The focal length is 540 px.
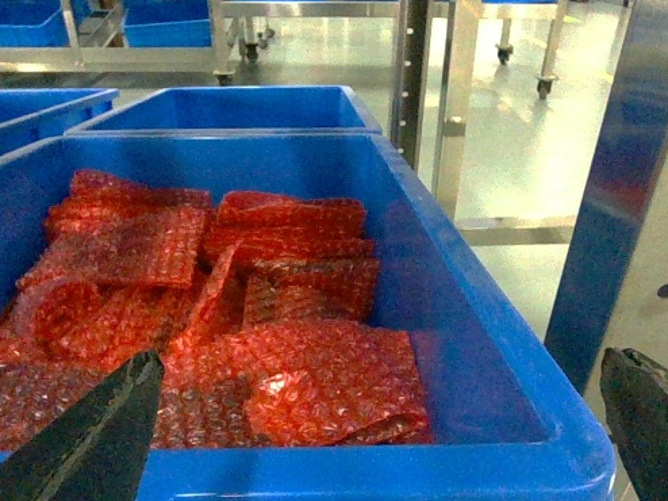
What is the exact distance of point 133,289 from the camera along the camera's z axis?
1.331 feet

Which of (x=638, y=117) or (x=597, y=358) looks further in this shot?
(x=597, y=358)

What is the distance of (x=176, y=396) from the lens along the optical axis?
279 millimetres

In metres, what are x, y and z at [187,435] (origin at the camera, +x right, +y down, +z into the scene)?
(-0.069, 0.087, 0.255)

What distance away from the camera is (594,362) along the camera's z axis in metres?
0.268

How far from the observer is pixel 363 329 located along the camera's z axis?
339 mm

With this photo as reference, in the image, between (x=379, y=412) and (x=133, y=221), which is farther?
(x=133, y=221)

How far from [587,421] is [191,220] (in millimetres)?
392

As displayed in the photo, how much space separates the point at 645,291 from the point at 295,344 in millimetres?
176

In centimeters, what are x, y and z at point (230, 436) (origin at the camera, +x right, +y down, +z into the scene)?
(-4.9, 8.8, 25.7)

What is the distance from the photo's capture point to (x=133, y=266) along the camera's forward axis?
0.425 meters

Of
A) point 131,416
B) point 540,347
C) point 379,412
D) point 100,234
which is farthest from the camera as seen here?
point 100,234

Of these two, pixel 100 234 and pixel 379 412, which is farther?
pixel 100 234

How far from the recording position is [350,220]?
19.55 inches

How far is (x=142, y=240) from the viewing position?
46.0 centimetres

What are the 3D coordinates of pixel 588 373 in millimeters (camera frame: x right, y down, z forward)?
(127, 61, 273)

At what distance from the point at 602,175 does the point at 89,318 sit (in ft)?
1.022

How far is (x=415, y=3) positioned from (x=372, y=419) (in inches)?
27.26

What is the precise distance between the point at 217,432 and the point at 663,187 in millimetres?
223

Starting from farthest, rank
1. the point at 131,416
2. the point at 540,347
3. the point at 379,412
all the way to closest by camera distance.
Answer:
1. the point at 379,412
2. the point at 540,347
3. the point at 131,416

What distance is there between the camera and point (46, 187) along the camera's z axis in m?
0.509

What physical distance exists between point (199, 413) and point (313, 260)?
228 mm

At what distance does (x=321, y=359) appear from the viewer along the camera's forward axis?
294 millimetres
